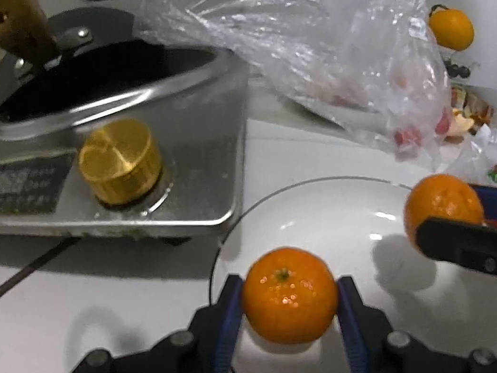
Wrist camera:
Input: Which way along the image's horizontal axis does the smooth orange mandarin need to go to meet the steel cooker? Reply with left or right. Format: JSON
Output: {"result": "left"}
Input: With respect to the camera, is the steel cooker moved farther or closer when it's brought to the white plate @ (313, 200)? Format: JSON
Output: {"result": "farther"}
Input: Is the smooth orange mandarin narrow enough to fit between the fingers when they open to 6 centimeters? Format: JSON
Output: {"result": true}
